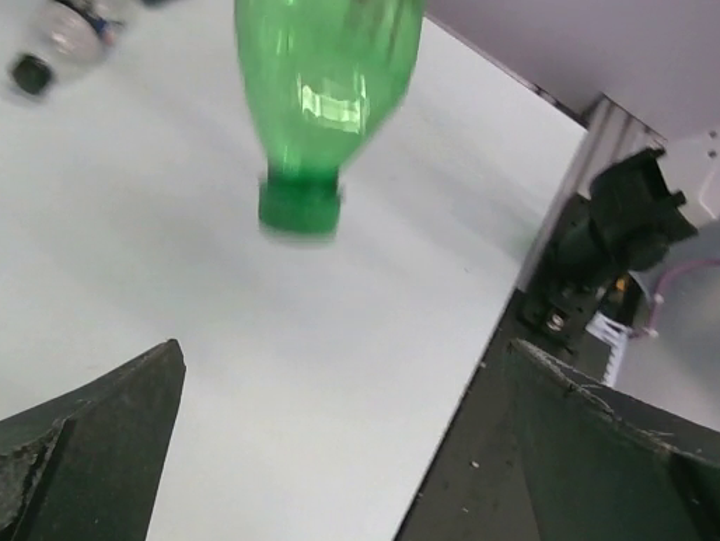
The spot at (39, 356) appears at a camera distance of 37.9 cm.
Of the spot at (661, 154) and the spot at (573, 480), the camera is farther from the spot at (661, 154).
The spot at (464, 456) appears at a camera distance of 44.4 cm.
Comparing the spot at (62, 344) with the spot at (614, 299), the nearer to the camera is the spot at (62, 344).
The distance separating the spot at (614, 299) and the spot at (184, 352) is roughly 44.3 cm.
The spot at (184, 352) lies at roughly 41.4 cm from the camera.
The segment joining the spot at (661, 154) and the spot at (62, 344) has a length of 49.8 cm.
